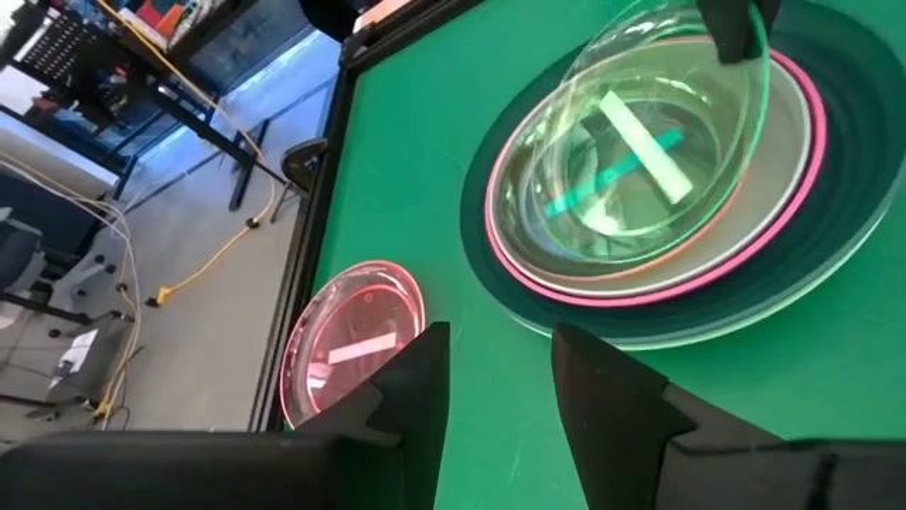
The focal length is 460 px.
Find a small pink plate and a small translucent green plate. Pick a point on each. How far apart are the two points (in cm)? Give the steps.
Small pink plate: pixel (354, 340), depth ~ 39.0 cm
Small translucent green plate: pixel (639, 156), depth ~ 28.1 cm
Difference across the image ~ 23.9 cm
Depth difference = 39.0 - 28.1 = 10.9 cm
Distance = sqrt(difference across the image**2 + depth difference**2) = sqrt(23.9**2 + 10.9**2) = 26.3 cm
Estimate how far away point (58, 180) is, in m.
3.76
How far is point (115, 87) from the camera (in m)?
1.99
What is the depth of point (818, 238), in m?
0.20
